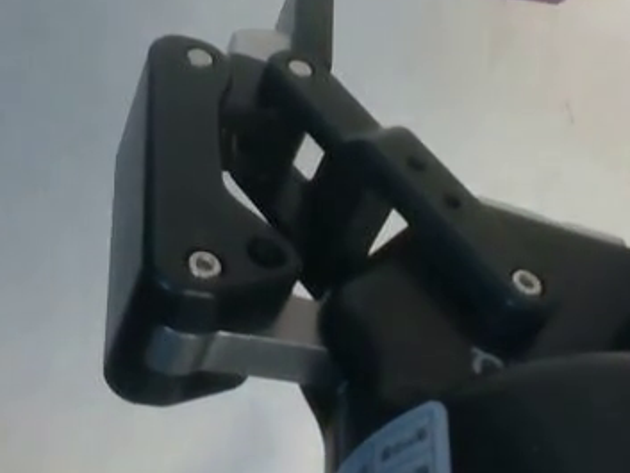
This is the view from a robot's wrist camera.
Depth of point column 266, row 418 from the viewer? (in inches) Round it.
The camera is 19 in from point column 266, row 418.
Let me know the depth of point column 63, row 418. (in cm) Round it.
Roughly 49 cm from the viewpoint.
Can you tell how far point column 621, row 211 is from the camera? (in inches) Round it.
Roughly 16 in.
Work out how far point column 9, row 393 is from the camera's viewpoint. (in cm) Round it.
48 cm.
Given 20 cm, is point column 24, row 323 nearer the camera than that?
nope
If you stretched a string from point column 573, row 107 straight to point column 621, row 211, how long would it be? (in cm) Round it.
They're about 5 cm apart.
